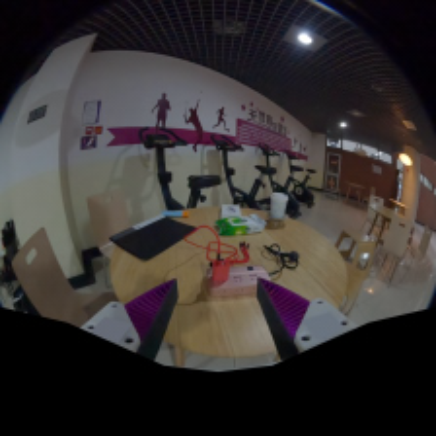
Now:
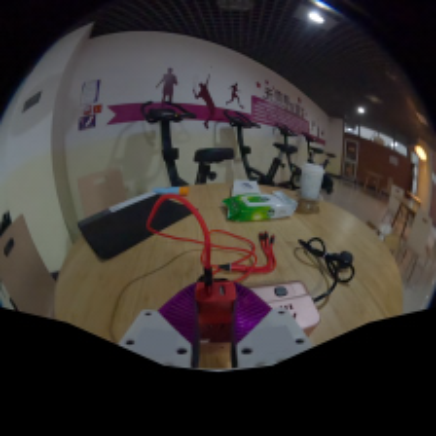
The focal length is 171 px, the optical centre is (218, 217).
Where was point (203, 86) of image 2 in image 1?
[193, 111]
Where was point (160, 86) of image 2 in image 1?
[155, 111]
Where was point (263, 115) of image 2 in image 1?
[247, 137]
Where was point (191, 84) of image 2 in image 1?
[182, 109]
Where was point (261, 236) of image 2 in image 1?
[241, 244]
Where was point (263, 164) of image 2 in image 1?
[246, 184]
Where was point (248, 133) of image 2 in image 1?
[232, 155]
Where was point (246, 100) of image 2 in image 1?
[231, 123]
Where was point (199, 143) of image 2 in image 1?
[189, 166]
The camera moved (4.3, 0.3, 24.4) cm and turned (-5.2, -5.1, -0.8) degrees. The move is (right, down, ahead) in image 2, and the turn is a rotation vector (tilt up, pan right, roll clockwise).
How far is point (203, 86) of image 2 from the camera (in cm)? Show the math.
Same point in image 1: (193, 111)
Lens distortion: too large to triangulate
Estimated depth ~ 173.9 cm
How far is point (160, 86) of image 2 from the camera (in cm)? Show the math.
Same point in image 1: (155, 111)
Lens distortion: too large to triangulate
Estimated depth ~ 142.3 cm
